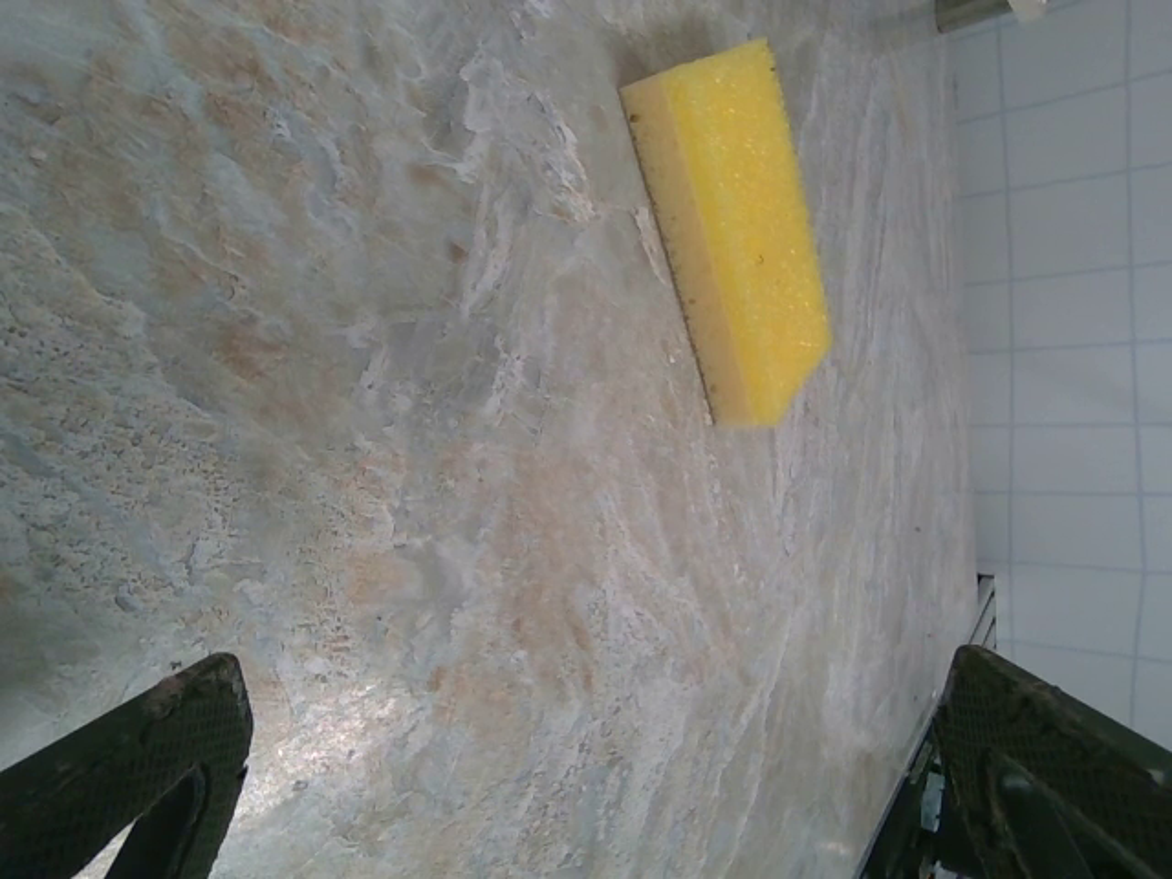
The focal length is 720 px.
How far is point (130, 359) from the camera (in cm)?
10.8
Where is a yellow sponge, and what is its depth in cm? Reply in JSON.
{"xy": [709, 127], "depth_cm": 20.8}
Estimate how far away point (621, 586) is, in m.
0.208
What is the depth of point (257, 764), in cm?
12.3
